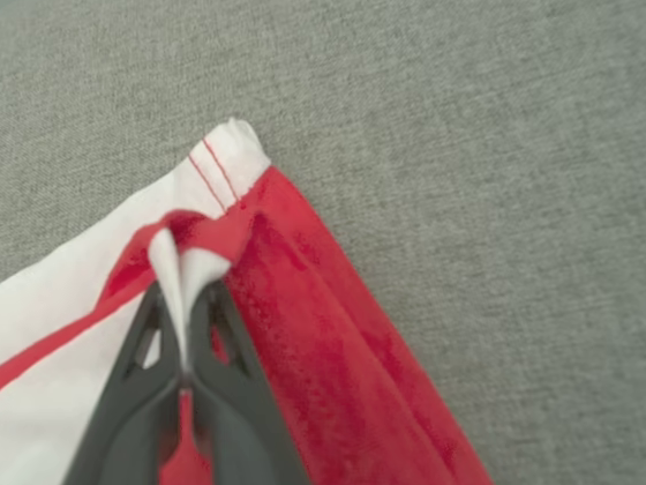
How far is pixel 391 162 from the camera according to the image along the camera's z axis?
14.3cm

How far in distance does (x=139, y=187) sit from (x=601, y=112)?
4.29 inches

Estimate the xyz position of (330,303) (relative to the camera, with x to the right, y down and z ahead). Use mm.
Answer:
(1, 12, 121)

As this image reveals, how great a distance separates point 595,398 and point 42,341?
11.6cm

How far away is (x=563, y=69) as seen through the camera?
14.7 centimetres

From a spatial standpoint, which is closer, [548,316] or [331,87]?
[548,316]

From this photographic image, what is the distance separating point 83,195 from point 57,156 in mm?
20

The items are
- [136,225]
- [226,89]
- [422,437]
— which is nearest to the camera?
[422,437]

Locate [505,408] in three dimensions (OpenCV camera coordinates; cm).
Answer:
(3.4, 3.2, 12.2)

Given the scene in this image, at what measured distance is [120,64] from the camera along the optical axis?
172 millimetres

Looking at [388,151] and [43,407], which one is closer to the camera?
[43,407]

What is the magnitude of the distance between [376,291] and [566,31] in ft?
0.250

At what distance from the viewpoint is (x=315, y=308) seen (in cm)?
12.2

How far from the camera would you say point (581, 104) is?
14.3 centimetres

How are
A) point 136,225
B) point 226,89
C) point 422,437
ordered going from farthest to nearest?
point 226,89 → point 136,225 → point 422,437

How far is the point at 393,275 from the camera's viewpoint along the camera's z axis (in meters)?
0.134

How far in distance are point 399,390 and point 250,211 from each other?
1.91 inches

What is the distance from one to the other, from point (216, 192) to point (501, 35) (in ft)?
0.257

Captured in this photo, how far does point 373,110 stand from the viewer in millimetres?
150

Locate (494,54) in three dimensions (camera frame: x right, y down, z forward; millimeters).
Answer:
(39, -45, 151)

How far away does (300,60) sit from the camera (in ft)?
0.523

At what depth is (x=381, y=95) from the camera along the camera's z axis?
15.1cm

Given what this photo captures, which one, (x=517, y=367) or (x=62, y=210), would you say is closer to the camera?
(x=517, y=367)
